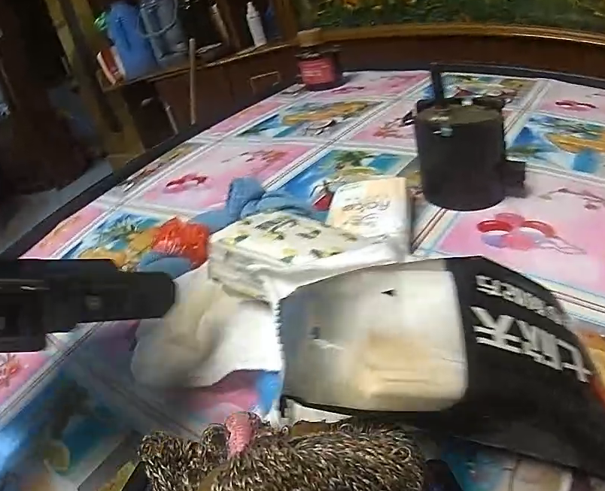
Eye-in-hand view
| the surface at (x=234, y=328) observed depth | 0.202 meters |
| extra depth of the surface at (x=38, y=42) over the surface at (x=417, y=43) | 1.921 meters |
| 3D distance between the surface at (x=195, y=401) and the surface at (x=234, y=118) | 0.463 meters |
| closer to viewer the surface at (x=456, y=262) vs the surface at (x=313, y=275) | The surface at (x=456, y=262) |
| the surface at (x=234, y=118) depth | 0.589 meters |
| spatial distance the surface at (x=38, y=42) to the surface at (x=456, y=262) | 4.131 meters |
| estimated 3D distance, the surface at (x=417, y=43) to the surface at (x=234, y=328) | 1.256 meters |
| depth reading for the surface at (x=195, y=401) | 0.193 meters |
